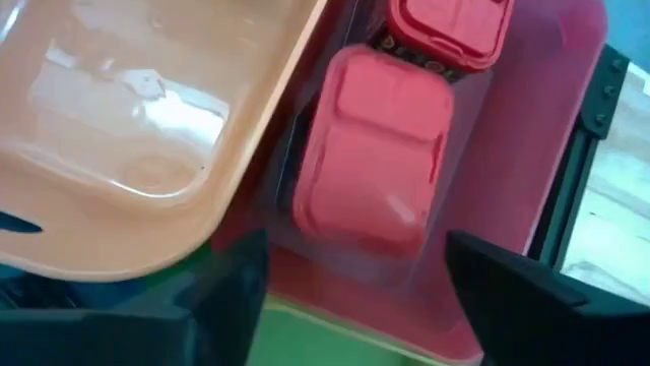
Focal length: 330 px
The fingertips will meet the pink bin @ x=554, y=121 after a gripper-frame move of 4.0in to the right, 1.1in up and 2.7in forward.
